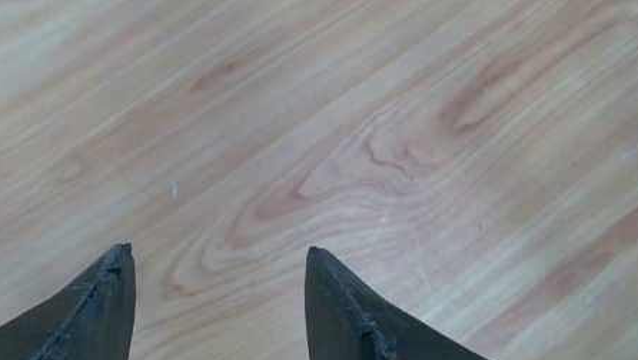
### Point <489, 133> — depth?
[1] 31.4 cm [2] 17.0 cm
1

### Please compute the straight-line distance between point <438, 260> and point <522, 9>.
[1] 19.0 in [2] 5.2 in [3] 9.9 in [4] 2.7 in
2

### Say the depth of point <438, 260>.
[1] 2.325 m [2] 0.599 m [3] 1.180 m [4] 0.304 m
4

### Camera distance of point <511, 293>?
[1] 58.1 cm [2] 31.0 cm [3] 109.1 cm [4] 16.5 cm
2

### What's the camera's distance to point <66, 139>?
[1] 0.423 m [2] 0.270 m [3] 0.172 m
2

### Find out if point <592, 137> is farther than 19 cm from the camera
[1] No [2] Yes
2

